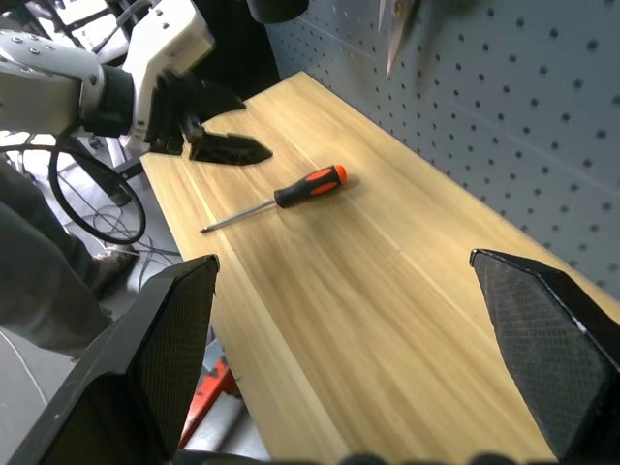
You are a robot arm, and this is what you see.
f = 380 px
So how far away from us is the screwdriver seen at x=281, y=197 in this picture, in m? 0.424
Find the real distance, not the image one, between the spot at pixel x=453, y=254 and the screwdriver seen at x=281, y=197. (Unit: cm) 18.9
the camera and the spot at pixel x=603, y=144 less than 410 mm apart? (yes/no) yes
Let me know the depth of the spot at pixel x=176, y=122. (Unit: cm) 30.0
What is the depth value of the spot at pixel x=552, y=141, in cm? 26.4
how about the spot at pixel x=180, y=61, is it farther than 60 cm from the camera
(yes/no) no
